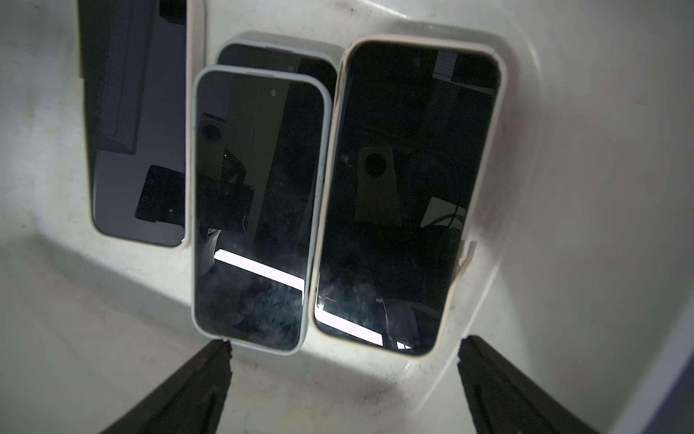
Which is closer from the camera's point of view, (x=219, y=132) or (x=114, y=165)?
(x=219, y=132)

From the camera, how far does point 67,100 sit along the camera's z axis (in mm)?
169

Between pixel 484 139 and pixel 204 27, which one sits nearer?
pixel 484 139

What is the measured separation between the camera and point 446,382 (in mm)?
149

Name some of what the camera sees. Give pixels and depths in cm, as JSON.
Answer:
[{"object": "cream-cased phone", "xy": [405, 195], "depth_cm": 12.9}]

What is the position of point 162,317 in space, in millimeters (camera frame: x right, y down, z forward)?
(-137, 74, 185)

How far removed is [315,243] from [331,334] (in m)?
0.054

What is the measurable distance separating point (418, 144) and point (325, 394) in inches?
6.47

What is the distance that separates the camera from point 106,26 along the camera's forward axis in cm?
14.8

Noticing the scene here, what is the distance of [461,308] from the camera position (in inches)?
5.97

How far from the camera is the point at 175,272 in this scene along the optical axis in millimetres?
179

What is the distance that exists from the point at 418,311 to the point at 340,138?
100 mm

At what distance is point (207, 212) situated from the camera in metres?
0.150

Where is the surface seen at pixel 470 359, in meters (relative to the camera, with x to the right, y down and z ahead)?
(0.044, 0.047, 0.084)

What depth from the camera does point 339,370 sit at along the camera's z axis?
0.561 feet

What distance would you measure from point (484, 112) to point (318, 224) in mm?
99

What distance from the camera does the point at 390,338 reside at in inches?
5.61

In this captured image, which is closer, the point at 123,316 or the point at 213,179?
the point at 213,179
